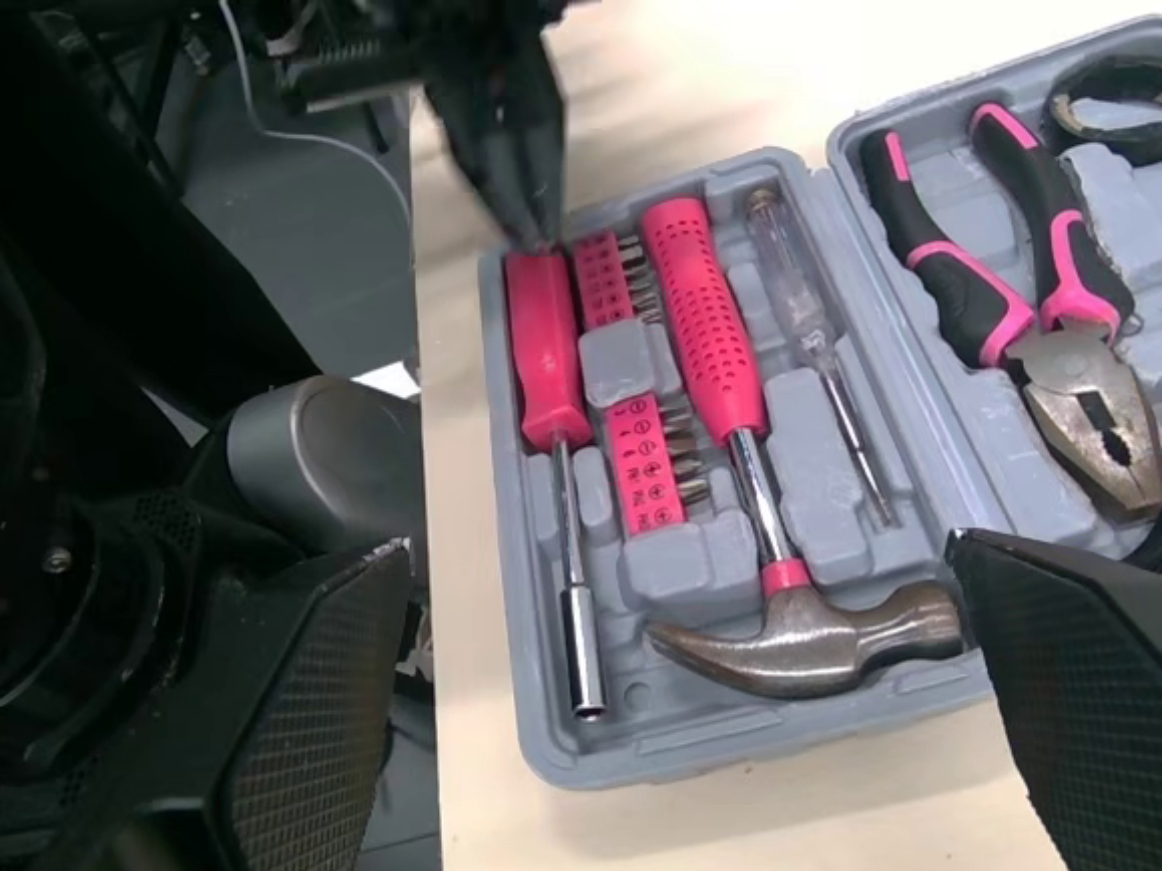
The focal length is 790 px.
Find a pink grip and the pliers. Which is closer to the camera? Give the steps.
Pink grip: at (719, 370), depth ≈ 23.1 cm
Pliers: at (1080, 392), depth ≈ 20.1 cm
Compare the depths: 20.1 < 23.1
Closer to the camera: pliers
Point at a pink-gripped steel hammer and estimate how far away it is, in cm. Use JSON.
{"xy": [813, 651], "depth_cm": 18.9}
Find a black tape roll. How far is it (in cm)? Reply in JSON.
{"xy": [1160, 81], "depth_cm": 24.9}
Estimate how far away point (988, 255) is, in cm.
23.5
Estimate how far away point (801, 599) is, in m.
0.195
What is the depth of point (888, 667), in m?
0.185
